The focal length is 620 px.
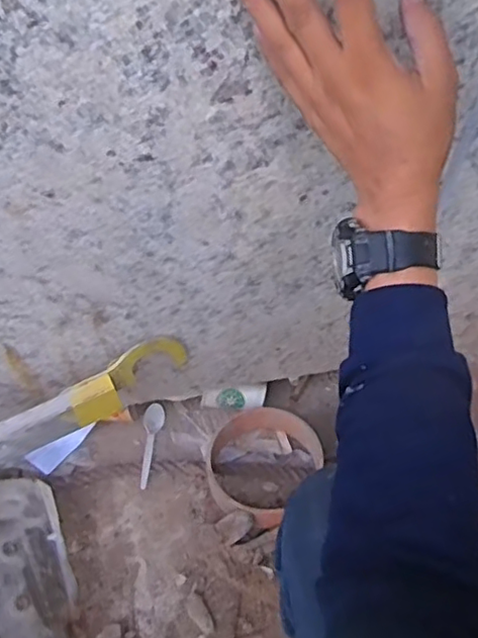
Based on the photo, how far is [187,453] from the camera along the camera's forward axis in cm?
93.1

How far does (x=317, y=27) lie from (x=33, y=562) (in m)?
0.612

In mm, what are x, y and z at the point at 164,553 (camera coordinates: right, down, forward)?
(-102, 320, 834)

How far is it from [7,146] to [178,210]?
0.156m

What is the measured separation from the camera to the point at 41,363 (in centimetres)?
73.6

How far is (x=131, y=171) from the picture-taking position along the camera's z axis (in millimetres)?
509

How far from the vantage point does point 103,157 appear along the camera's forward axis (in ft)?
1.607

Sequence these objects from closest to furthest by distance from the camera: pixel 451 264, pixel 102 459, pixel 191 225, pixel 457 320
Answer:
pixel 191 225 → pixel 451 264 → pixel 457 320 → pixel 102 459

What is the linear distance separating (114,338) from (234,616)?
1.327 feet

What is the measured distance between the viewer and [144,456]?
91.3 centimetres

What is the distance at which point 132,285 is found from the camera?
2.091ft

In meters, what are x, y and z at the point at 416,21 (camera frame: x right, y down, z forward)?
(0.109, -0.183, 0.394)

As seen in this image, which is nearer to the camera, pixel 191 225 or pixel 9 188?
pixel 9 188

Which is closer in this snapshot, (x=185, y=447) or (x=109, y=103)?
(x=109, y=103)

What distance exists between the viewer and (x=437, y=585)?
1.114ft

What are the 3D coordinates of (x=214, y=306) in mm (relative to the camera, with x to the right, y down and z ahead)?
(-28, -13, 702)

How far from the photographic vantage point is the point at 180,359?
0.788 metres

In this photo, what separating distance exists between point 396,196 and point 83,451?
713 mm

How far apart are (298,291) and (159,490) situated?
37.7cm

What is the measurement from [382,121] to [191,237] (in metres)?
0.248

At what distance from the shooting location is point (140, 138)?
483 mm

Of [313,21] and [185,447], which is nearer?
[313,21]

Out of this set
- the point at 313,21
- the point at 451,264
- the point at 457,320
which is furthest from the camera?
the point at 457,320
